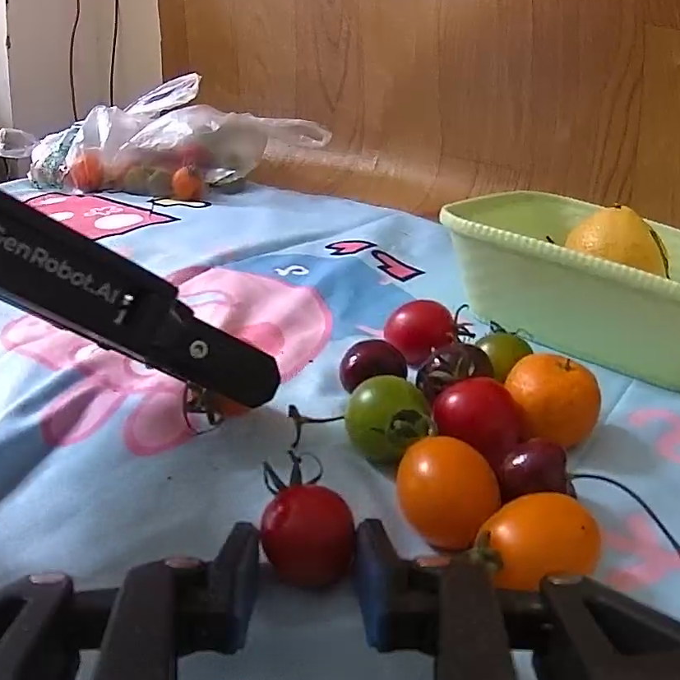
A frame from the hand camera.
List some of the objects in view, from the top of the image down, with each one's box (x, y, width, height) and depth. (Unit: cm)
- orange cherry tomato: [67, 150, 37, 42]; 55.0 cm
- orange cherry tomato: [172, 167, 33, 34]; 52.7 cm
- yellow fruit: [565, 206, 103, 71]; 30.3 cm
- green cherry tomato: [474, 331, 59, 51]; 23.3 cm
- dark purple cherry tomato: [339, 339, 69, 54]; 23.3 cm
- dark purple cherry tomato: [415, 342, 78, 60]; 21.8 cm
- green cherry tomato: [345, 376, 87, 87]; 19.4 cm
- orange cherry tomato: [396, 437, 104, 113]; 16.4 cm
- dark purple cherry tomato: [497, 438, 74, 64]; 16.9 cm
- orange cherry tomato: [478, 493, 123, 98]; 14.4 cm

